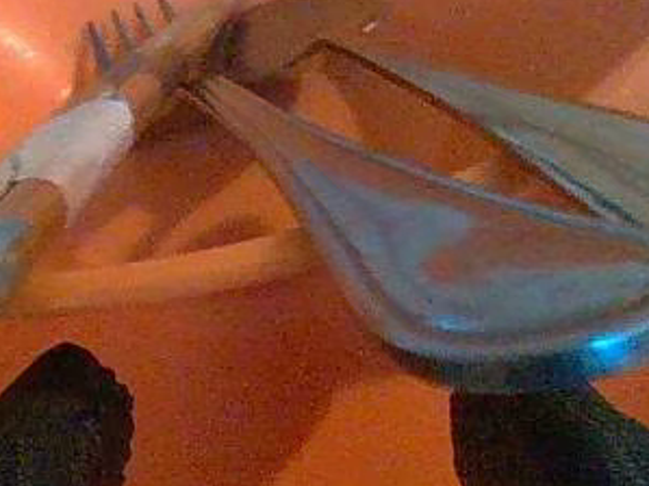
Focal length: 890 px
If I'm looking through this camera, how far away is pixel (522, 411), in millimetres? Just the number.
86
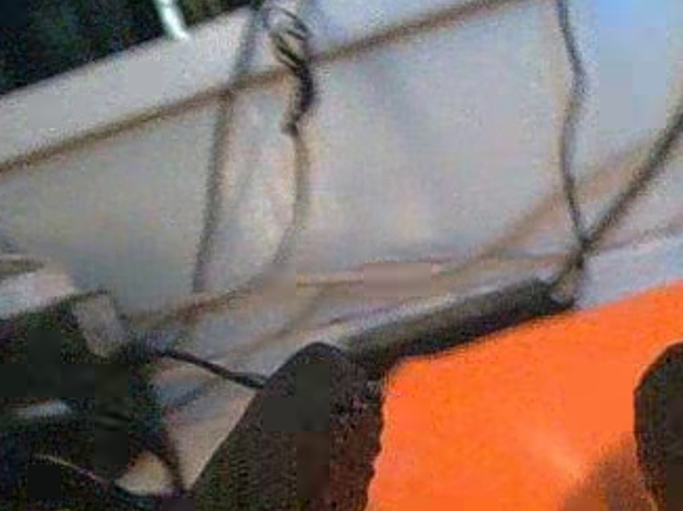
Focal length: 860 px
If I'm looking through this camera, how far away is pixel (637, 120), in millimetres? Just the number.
490
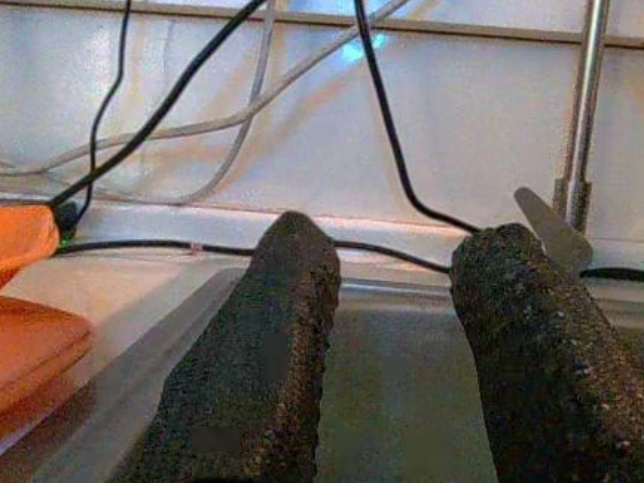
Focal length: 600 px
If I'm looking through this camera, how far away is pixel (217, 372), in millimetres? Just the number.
67
